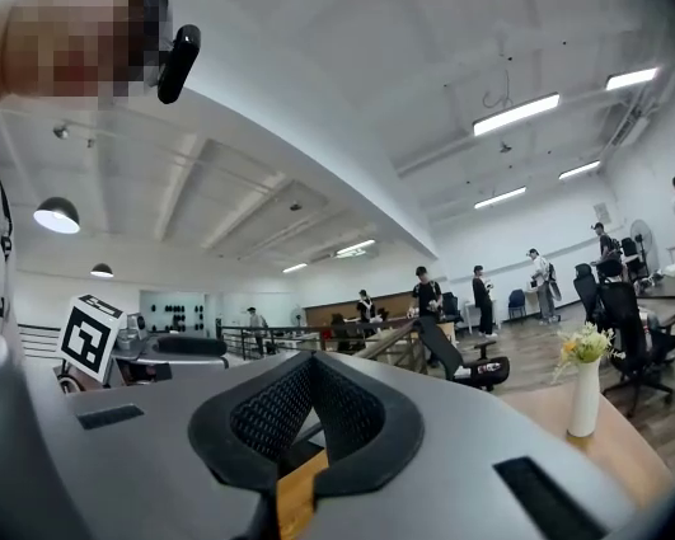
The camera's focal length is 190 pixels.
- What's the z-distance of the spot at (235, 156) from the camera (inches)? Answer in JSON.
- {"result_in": 94.1}
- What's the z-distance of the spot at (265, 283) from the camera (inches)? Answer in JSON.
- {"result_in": 236.4}
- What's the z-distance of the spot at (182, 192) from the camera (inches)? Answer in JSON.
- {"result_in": 110.8}
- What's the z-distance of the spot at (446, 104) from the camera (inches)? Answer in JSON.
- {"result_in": 76.6}
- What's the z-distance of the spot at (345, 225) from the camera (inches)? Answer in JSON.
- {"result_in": 195.2}
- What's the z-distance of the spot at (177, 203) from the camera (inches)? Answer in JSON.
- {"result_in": 120.9}
